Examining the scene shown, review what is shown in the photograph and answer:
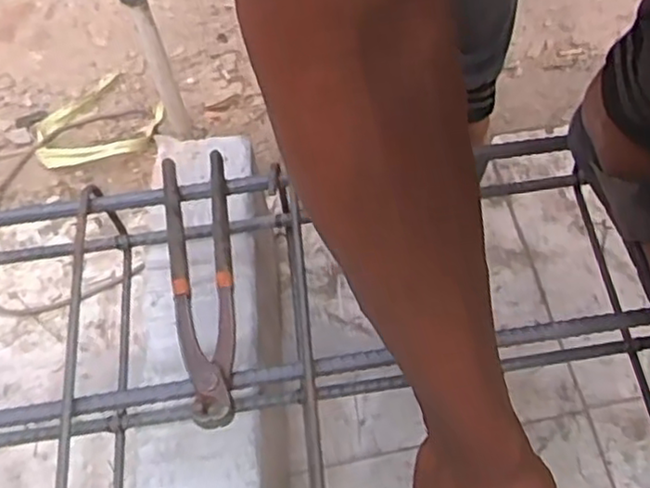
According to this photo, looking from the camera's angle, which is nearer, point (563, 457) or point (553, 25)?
point (563, 457)

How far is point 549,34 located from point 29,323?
841 mm

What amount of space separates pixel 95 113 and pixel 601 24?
2.578 feet

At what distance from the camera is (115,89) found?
3.496ft

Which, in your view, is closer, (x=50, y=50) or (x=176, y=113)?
(x=176, y=113)

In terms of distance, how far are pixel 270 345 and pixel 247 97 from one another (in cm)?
44.6

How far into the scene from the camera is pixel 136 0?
0.770 m

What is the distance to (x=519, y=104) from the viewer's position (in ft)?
3.089

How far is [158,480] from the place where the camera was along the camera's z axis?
1.760 feet

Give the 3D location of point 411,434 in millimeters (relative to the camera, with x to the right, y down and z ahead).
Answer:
(90, 198, 714)

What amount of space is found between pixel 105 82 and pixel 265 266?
46.4cm

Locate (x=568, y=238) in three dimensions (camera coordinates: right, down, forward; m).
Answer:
(0.291, -0.006, 0.811)

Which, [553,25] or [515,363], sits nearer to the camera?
[515,363]

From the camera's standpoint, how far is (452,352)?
0.300 m

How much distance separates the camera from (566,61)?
1.015 m

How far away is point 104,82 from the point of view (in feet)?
3.514

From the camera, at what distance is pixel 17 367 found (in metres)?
0.798

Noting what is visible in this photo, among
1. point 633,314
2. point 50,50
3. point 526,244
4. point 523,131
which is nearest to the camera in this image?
point 633,314

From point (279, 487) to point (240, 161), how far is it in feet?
1.073

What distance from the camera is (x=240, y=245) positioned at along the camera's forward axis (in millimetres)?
634

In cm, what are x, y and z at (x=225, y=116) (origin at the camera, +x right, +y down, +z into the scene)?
(-14.4, -18.6, 101.5)

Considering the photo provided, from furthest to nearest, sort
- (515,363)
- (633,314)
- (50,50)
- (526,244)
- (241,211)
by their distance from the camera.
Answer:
(50,50) > (526,244) > (241,211) > (515,363) > (633,314)

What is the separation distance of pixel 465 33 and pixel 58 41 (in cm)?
74.1
